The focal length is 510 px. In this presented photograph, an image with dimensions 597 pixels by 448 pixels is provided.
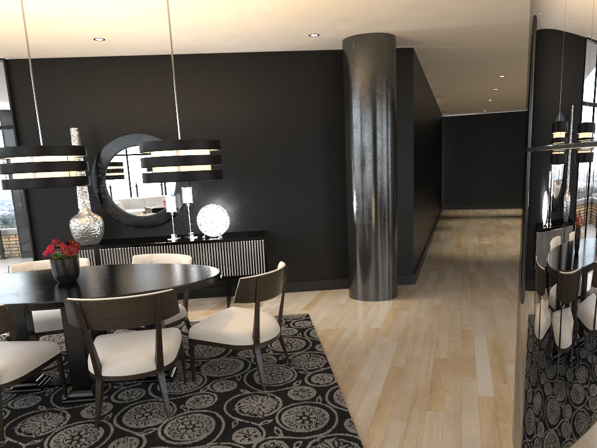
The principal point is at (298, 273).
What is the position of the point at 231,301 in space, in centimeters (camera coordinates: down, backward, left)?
(33, -589, 77)

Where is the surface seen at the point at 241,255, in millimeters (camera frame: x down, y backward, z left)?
(-193, -5483, 612)

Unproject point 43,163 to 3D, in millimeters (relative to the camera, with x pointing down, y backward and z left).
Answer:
(-682, -3183, 1577)

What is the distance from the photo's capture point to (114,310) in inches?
114

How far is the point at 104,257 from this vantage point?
536 centimetres

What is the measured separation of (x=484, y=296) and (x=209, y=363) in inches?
127

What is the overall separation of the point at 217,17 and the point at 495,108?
1108 centimetres

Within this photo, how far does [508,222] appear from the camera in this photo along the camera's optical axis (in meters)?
11.9

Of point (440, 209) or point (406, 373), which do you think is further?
point (440, 209)

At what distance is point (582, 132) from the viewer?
0.68m

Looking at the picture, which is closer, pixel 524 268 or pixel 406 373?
pixel 524 268

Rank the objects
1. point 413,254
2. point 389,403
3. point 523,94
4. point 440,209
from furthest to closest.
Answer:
point 440,209, point 523,94, point 413,254, point 389,403

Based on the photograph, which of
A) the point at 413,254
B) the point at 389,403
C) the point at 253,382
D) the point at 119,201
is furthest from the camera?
the point at 413,254

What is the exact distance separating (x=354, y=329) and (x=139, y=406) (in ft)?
6.94

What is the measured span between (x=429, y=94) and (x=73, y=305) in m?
7.67

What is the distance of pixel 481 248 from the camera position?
8663 mm

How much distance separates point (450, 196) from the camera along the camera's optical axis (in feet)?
50.9

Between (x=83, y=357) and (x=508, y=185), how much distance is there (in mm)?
14178

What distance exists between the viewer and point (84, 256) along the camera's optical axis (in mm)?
5346

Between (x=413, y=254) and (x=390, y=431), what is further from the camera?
(x=413, y=254)

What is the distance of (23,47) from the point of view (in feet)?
16.5

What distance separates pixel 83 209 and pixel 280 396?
332cm

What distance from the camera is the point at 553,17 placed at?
75cm
